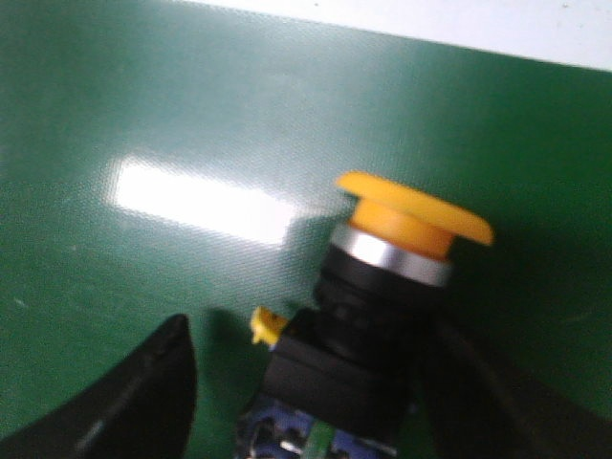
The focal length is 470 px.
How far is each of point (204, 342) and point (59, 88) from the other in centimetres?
9.0

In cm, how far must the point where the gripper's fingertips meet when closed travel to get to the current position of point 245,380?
3.1

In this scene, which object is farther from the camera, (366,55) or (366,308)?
(366,55)

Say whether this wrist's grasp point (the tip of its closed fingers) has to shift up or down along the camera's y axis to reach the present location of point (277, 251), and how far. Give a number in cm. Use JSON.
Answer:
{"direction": "up", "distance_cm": 2.2}

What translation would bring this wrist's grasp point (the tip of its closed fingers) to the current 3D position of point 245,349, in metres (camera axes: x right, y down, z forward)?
(-0.020, 0.006, 0.019)

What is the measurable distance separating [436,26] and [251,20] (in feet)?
0.178

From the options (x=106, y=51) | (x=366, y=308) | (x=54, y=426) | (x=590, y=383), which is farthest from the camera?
(x=106, y=51)

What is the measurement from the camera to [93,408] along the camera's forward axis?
0.243 ft

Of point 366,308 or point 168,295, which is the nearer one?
point 366,308

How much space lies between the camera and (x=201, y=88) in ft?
0.462

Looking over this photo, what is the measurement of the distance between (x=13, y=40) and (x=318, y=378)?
0.139 m

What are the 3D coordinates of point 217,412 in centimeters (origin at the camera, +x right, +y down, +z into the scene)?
(-2.4, 5.6, 13.6)

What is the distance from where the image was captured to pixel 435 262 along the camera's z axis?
101 mm

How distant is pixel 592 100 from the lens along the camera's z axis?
5.04 inches

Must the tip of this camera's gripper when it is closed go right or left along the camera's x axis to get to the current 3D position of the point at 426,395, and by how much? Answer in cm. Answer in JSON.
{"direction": "right", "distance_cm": 2.6}

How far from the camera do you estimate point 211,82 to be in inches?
5.54

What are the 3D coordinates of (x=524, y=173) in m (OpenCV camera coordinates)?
(0.060, -0.012, 0.129)

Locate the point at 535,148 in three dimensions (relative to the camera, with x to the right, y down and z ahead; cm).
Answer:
(6.3, -1.9, 12.9)

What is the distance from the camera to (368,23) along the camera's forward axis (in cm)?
14.0

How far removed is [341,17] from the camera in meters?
0.141

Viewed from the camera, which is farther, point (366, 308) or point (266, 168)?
point (266, 168)

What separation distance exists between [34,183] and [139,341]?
0.058 m

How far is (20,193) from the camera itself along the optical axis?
146 mm

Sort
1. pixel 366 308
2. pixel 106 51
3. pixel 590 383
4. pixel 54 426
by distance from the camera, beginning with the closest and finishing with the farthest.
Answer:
pixel 54 426
pixel 366 308
pixel 590 383
pixel 106 51

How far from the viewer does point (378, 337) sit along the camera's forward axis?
0.100 metres

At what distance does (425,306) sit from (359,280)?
0.051 feet
